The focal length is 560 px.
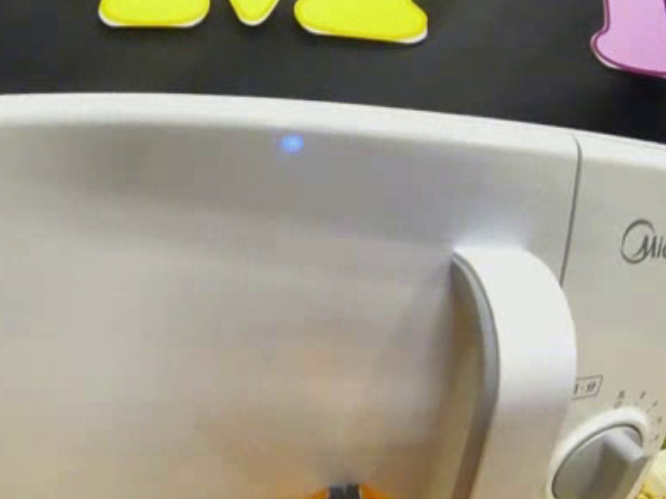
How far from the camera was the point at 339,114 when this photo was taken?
0.367 feet

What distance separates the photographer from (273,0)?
1.597ft

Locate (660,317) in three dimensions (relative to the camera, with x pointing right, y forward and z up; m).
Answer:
(0.098, 0.141, -0.023)

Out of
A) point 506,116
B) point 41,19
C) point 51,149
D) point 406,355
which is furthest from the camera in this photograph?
point 506,116

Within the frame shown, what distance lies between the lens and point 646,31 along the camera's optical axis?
0.558 meters

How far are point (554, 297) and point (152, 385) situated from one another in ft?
0.309

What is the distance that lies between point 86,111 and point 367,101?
0.450 metres

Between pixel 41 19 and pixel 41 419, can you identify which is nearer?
pixel 41 419

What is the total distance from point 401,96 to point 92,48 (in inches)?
12.22

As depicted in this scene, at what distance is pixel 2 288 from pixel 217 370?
0.054 metres

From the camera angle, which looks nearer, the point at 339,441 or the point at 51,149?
the point at 51,149

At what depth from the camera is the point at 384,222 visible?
118mm

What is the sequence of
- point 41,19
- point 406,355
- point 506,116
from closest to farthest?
1. point 406,355
2. point 41,19
3. point 506,116

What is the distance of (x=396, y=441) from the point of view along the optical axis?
0.133 meters

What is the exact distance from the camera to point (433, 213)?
119 millimetres

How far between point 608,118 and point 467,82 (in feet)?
0.623

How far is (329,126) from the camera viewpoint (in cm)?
11.0

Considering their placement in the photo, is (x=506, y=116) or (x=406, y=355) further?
(x=506, y=116)

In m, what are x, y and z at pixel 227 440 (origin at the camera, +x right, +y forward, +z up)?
(-0.026, 0.125, -0.053)

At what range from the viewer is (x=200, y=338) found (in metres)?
0.117

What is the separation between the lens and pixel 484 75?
537mm

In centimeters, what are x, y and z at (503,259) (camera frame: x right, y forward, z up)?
(3.9, 12.0, -0.3)

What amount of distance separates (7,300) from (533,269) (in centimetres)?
12.0
